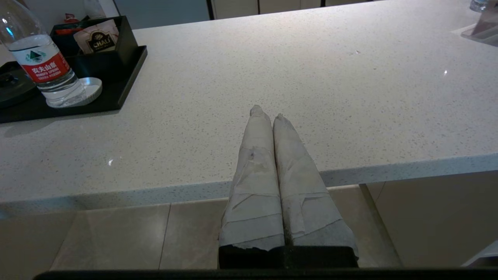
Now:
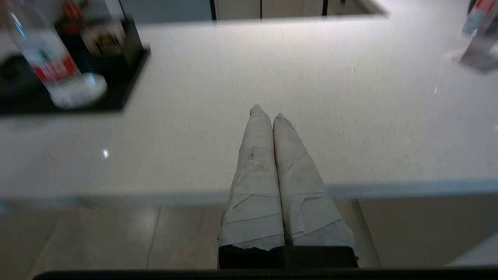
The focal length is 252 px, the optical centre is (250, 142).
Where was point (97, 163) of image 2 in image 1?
[92, 162]
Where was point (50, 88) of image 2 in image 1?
[44, 89]
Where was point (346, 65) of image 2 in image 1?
[348, 48]
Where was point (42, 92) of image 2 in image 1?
[37, 96]
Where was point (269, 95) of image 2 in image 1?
[270, 83]
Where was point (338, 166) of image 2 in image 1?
[347, 150]
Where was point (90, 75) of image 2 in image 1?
[85, 76]
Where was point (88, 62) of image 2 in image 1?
[83, 63]
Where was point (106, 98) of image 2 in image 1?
[101, 97]
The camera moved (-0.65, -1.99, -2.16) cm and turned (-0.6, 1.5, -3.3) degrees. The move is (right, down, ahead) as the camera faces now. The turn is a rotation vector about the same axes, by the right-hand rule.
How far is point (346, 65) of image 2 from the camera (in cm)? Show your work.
Match in image 1: (348, 48)
Lens distortion: small
Without the rotation = (348, 48) rotated by (0.6, -1.5, 3.3) degrees = (346, 52)
Parallax in y = 52 - 65 = -13 px
Pixels from centre = 52 - 142 = -90 px
Depth = (focal length × move down - pixels from centre × move ahead) / parallax = (252 × (-1.99) - (-90) × (-2.16)) / (-13) = (-501.48 - 194.4) / (-13) = -695.88 / (-13) = 53.5 cm
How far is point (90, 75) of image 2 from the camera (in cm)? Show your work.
Match in image 1: (85, 76)
Lens distortion: small
Without the rotation = (85, 76) rotated by (0.6, -1.5, 3.3) degrees = (79, 62)
Parallax in y = 62 - 75 = -13 px
Pixels from centre = 62 - 142 = -80 px
Depth = (focal length × move down - pixels from centre × move ahead) / parallax = (252 × (-1.99) - (-80) × (-2.16)) / (-13) = (-501.48 - 172.8) / (-13) = -674.28 / (-13) = 51.9 cm
